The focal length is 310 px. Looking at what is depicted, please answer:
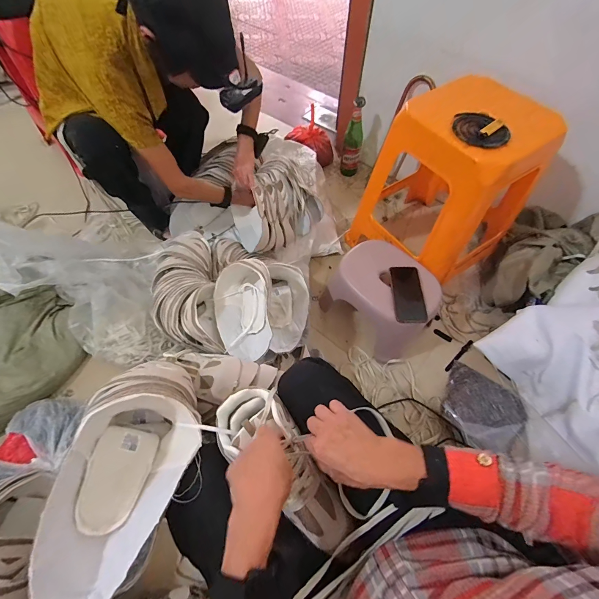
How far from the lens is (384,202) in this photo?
49.08 inches

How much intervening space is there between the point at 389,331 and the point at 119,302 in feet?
2.659

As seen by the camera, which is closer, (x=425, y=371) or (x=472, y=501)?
(x=472, y=501)

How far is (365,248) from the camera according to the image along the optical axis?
2.795ft

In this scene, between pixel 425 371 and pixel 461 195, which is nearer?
pixel 461 195

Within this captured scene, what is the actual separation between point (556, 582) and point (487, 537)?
0.174 meters

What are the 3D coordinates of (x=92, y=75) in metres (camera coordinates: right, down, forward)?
(-0.447, -0.482, 0.671)

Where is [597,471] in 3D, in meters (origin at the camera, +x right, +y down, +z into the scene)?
(0.637, 0.367, 0.665)

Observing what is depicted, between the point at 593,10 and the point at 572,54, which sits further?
the point at 572,54

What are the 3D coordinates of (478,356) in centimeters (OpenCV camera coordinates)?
(53.7, 17.1, 93.5)

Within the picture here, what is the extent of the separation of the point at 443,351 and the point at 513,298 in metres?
0.253

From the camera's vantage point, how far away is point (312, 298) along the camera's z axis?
3.332 ft

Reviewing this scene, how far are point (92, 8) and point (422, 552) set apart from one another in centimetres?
107.2

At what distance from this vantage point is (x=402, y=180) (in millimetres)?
1225

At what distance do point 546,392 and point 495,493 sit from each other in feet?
2.168

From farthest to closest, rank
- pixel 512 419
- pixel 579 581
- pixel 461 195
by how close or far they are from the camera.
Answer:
pixel 512 419, pixel 461 195, pixel 579 581

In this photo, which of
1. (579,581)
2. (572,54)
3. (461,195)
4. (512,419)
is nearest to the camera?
(579,581)

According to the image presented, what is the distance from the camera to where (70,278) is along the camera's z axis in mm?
910

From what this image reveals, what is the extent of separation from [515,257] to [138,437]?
103.5 centimetres

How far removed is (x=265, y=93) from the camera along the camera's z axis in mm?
1698

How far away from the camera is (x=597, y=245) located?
89.7 centimetres

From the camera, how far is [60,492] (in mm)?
387

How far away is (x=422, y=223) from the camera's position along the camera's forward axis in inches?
46.27
